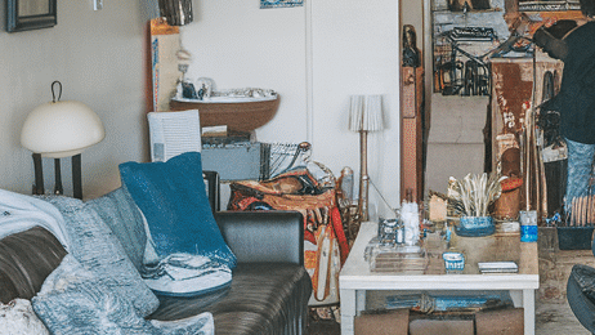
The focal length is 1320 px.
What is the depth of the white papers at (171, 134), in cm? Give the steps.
Opposite edges: (167, 110), (167, 160)
Real size ≈ 24.8 cm
Size in the image = 160 − 110 = 50 px
Distance = focal length × real size / size in the image = 1320 × 24.8 / 50 = 654.7 cm
